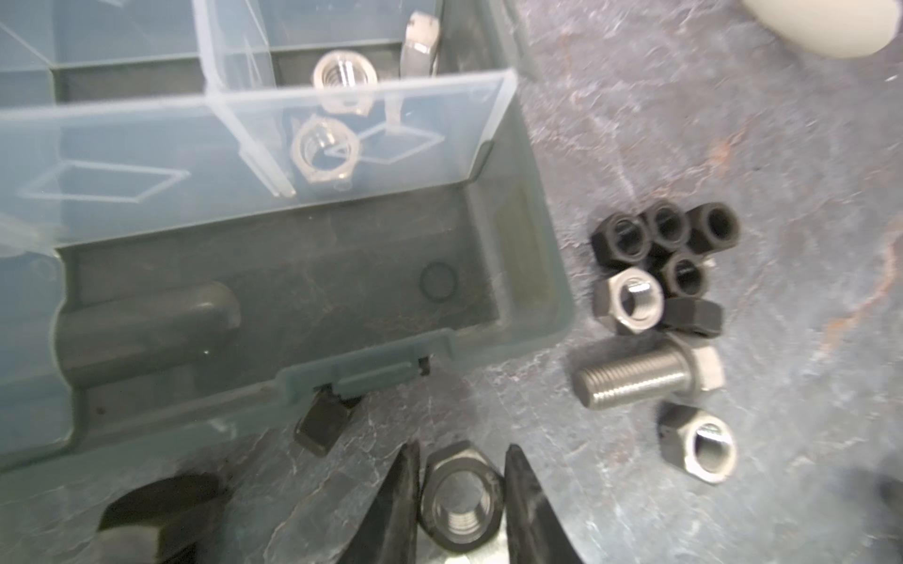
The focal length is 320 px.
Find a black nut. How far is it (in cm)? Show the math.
Location: (713, 218)
Opposite edges: (708, 203), (716, 251)
Apparent span = √((716 - 708)² + (251 - 203)²) = 49 px
Physical span ≈ 2.1 cm
Distance from the camera = focal length × physical span / apparent span = 320 × 2.1 / 49 = 13.7 cm
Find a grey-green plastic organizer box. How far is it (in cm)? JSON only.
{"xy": [230, 288], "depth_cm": 11.2}
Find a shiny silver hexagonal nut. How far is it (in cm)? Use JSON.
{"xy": [462, 529], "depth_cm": 8.6}
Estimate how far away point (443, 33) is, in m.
0.12
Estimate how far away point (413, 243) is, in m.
0.13
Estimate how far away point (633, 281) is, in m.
0.13
